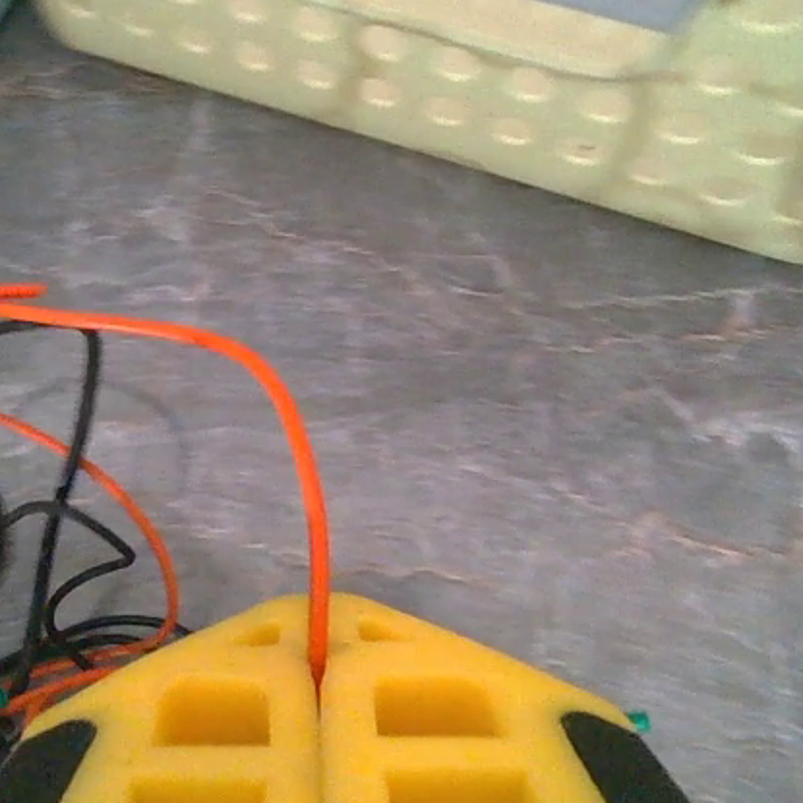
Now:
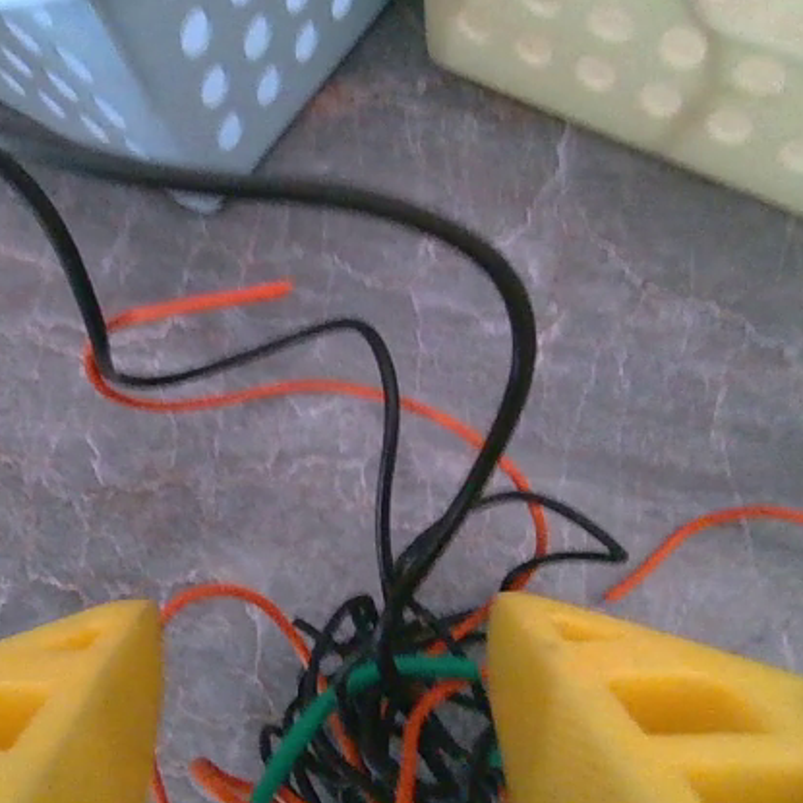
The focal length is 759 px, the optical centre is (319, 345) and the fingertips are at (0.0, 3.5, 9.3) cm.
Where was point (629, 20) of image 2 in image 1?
out of view
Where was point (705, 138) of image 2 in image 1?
[305, 88]
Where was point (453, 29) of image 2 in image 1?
[60, 8]
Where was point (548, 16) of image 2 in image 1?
out of view
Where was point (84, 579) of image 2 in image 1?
out of view
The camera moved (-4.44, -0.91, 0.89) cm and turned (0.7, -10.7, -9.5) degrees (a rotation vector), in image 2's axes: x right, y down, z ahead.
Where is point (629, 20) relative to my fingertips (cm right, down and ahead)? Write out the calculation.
Match in image 1: out of view, so can't triangulate
Depth by eye: about 14.3 cm
Right of the camera = (x - centre x) * depth / focal length = (629 - 319) * 14.3 / 759 = 5.8 cm
Down from the camera = (y - centre y) * depth / focal length = (20 - 345) * 14.3 / 759 = -6.1 cm
From the fingertips = (right, down, depth) - fingertips = (5.8, -6.1, 14.3) - (0.0, 3.5, 9.3) = (5.8, -9.6, 5.0) cm
Would the fingertips close on that exact spot? no
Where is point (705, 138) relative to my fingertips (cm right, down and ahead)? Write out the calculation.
Match in image 1: (305, 88)
Lens distortion: small
With the camera's turn undone = (305, 88) rotated by (-0.7, 10.7, 9.5) degrees = (490, 107)
Shift in x = 490 - 705 = -215 px
Pixels from centre = 490 - 319 = 171 px
Depth = (focal length * move right - pixels from centre * move ahead) / shift = (759 * (-4.44) - 171 * 0.89) / (-215) = (-3369.96 - 152.19) / (-215) = -3522.15 / (-215) = 16.4 cm
Right of the camera = (x - centre x) * depth / focal length = (705 - 319) * 16.4 / 759 = 8.3 cm
Down from the camera = (y - centre y) * depth / focal length = (138 - 345) * 16.4 / 759 = -4.5 cm
From the fingertips = (right, down, depth) - fingertips = (8.3, -4.5, 16.4) - (0.0, 3.5, 9.3) = (8.3, -8.0, 7.1) cm
Would the fingertips close on that exact spot? no
